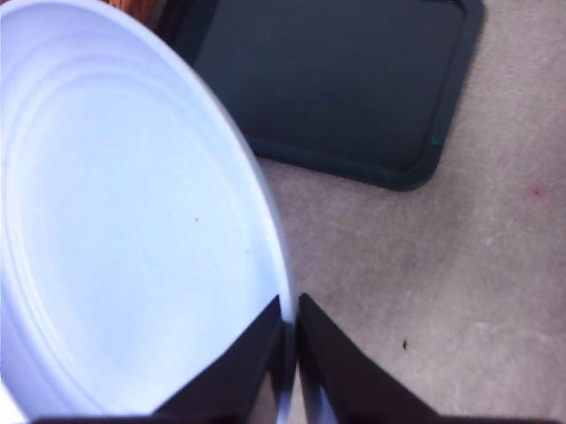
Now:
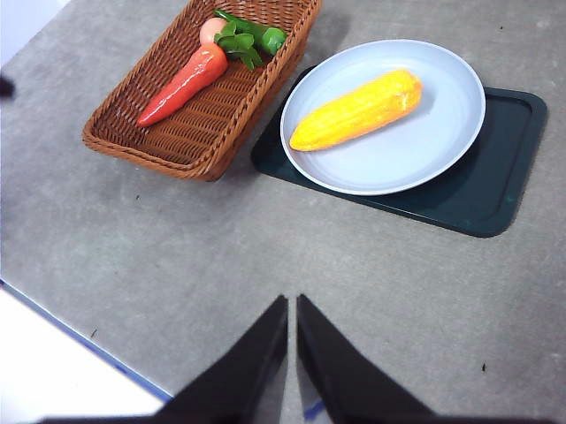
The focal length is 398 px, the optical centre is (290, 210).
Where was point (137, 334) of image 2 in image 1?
hidden
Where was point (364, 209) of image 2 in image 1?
[271, 165]
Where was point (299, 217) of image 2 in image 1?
hidden
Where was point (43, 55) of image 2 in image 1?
out of view
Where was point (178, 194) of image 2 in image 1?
hidden
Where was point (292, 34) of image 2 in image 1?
out of view
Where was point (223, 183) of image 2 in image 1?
hidden
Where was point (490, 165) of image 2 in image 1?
[414, 95]
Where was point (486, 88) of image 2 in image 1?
out of view
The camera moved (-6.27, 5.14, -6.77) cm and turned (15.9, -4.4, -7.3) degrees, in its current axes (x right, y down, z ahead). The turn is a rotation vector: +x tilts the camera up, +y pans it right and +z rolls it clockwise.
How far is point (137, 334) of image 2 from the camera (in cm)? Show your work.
Same point in image 1: hidden, so can't triangulate
Depth by eye ≈ 37.3 cm
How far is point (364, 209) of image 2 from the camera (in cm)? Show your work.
Same point in image 1: (271, 165)
Lens distortion: small
Corrected for the turn = (271, 165) rotated by (-15.9, 4.4, 7.3) degrees = (300, 276)
Parallax in y = 276 - 209 = 67 px
Pixels from centre = 276 - 210 = 66 px
Depth = (focal length · move down - pixels from centre · move ahead) / parallax = (398 · 5.14 - 66 · (-6.77)) / 67 = (2045.72 - (-446.82)) / 67 = 2492.54 / 67 = 37.2 cm
